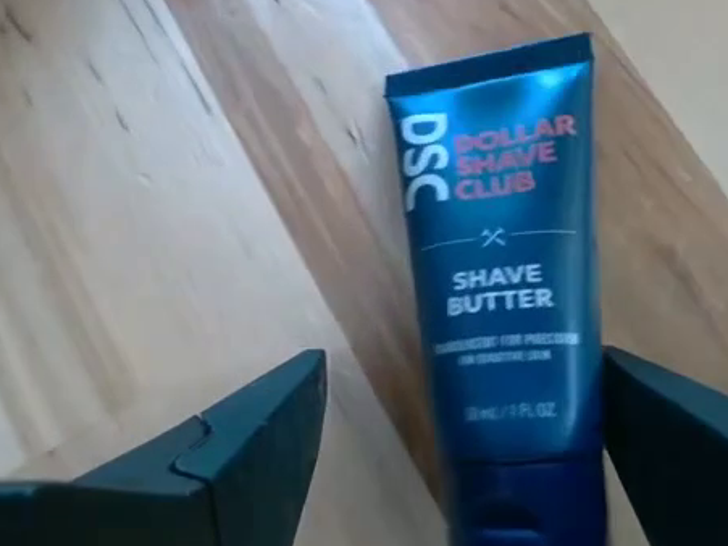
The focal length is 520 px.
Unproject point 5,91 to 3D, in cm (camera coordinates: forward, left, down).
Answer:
(14.2, 9.1, -4.6)

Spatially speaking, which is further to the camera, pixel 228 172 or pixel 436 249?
pixel 228 172

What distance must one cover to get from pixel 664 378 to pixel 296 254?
78 millimetres

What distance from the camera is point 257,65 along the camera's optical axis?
129 millimetres

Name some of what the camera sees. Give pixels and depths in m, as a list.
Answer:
- dark navy tube [504, 293]: 0.088 m

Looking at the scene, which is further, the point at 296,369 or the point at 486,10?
the point at 486,10

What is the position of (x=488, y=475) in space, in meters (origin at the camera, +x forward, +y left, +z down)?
(0.087, -0.021, 0.035)

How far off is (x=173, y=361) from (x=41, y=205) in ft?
0.172

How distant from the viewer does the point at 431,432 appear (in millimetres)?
108

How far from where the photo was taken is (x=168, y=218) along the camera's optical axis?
12.7 centimetres

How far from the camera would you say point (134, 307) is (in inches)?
4.96

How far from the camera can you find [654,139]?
0.350 feet

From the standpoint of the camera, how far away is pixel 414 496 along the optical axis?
107mm

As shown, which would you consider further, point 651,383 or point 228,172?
point 228,172

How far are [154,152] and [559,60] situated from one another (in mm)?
95

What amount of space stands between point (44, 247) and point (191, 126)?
0.046m

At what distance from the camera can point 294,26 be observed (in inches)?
5.04

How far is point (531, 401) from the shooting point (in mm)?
85
